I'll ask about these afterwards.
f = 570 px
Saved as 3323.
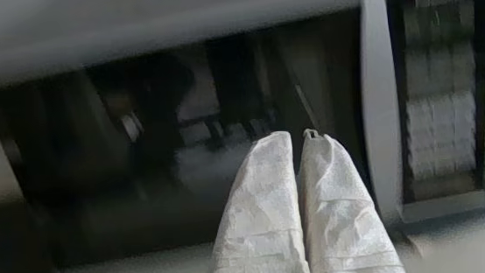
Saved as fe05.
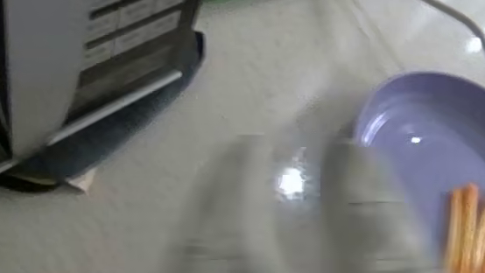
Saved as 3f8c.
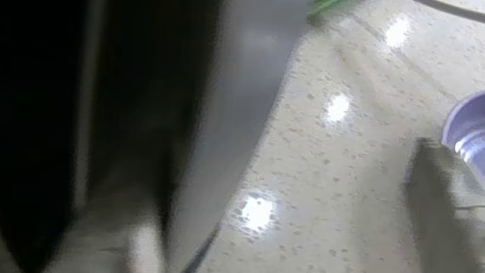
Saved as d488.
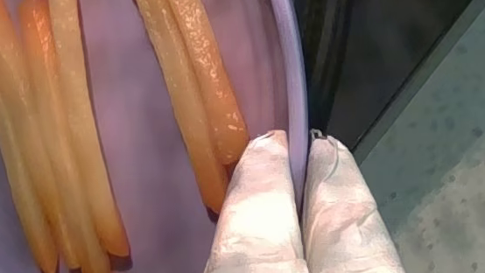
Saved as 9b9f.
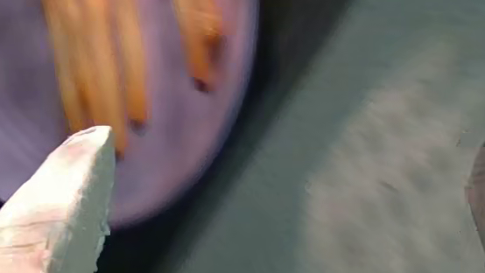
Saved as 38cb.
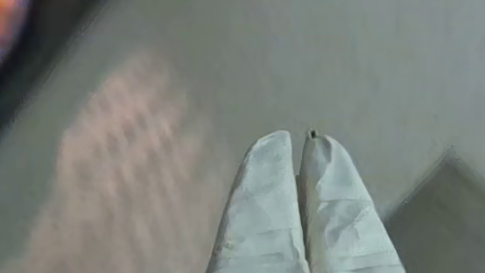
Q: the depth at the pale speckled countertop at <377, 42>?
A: 15.9 in
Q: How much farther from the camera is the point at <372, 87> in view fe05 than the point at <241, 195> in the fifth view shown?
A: 6.6 in
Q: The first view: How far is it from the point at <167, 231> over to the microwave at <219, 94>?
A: 6.5 in
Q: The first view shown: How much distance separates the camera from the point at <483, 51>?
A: 20.8 in
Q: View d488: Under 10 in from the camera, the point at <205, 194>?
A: yep
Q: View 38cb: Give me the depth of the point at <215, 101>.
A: 16.9 in
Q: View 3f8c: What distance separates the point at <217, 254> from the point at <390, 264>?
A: 4.0 in
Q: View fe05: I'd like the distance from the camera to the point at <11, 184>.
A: 13.3 in
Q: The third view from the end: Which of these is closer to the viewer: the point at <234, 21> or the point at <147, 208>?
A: the point at <234, 21>
